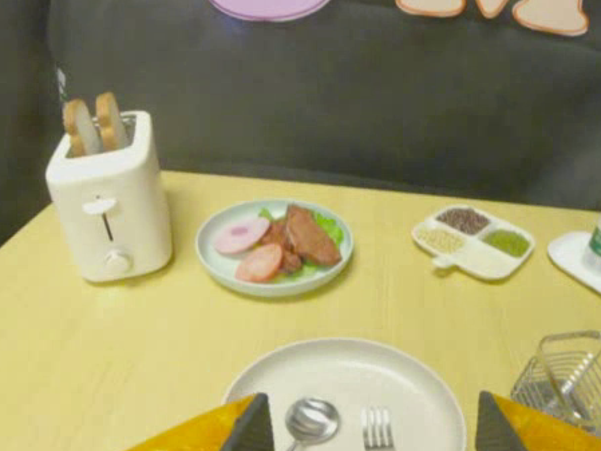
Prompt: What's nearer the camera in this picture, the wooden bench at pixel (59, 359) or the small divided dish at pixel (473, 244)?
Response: wooden bench

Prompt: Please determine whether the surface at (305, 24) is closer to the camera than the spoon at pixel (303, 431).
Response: no

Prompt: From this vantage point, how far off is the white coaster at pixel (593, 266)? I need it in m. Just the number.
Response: 0.530

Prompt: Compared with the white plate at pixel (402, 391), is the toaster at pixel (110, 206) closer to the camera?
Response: no

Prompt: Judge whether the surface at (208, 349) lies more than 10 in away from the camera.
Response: yes

